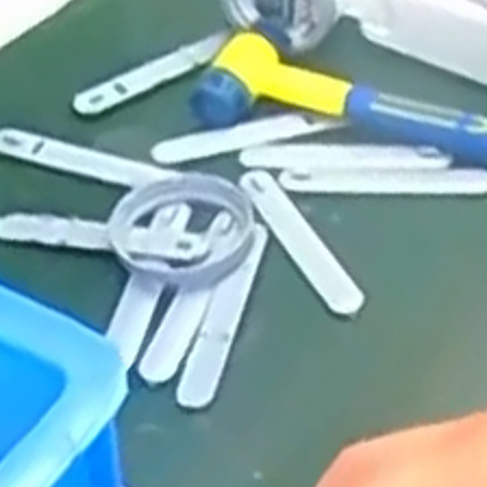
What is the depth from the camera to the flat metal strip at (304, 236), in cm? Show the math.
Opposite edges: (246, 171), (355, 314)
Actual size parallel to the image plane ≈ 7.7 cm
Size in pixels = √((355 − 246)² + (314 − 171)²) = 180 px
Focal length ≈ 1380 px
Distance from the camera = focal length × actual size ÷ size in pixels = 1380 × 7.7 ÷ 180 = 59.0 cm
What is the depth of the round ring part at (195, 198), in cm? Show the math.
Opposite edges: (106, 228), (255, 228)
Actual size parallel to the image plane ≈ 6.4 cm
Size in pixels = 255 − 106 = 149 px
Distance from the camera = focal length × actual size ÷ size in pixels = 1380 × 6.4 ÷ 149 = 59.3 cm
